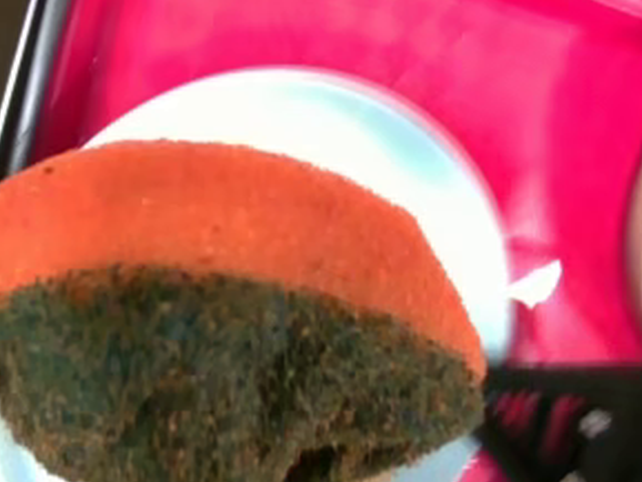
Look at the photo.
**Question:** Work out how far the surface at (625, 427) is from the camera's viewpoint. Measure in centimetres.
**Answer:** 22.4 centimetres.

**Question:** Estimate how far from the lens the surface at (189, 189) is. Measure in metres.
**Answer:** 0.061 metres.

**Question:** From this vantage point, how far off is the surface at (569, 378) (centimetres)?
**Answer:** 24.0 centimetres.

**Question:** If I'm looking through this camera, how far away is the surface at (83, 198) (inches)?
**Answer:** 2.3 inches.

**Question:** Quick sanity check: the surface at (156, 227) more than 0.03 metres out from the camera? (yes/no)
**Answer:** Yes.

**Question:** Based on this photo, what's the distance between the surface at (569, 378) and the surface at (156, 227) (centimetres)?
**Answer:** 20.7 centimetres.

